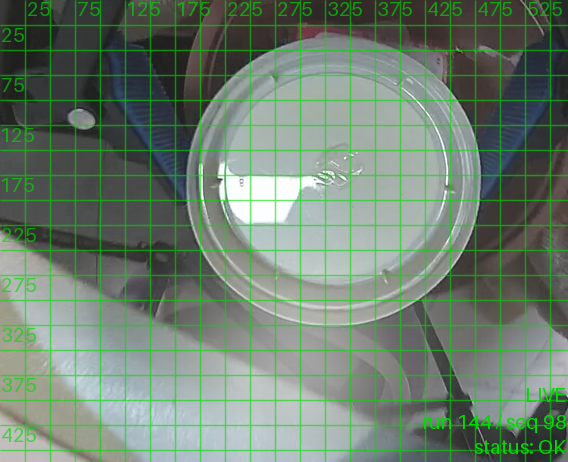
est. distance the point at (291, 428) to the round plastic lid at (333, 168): 3.2 inches
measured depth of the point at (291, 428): 4.4 inches
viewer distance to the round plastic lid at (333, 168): 4.5 inches
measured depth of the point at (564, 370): 26.7 inches
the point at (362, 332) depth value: 16.9 inches
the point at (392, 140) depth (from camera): 4.4 inches
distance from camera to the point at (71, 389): 4.1 inches
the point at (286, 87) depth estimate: 4.2 inches
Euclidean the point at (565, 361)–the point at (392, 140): 34.5 inches
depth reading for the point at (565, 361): 26.4 inches
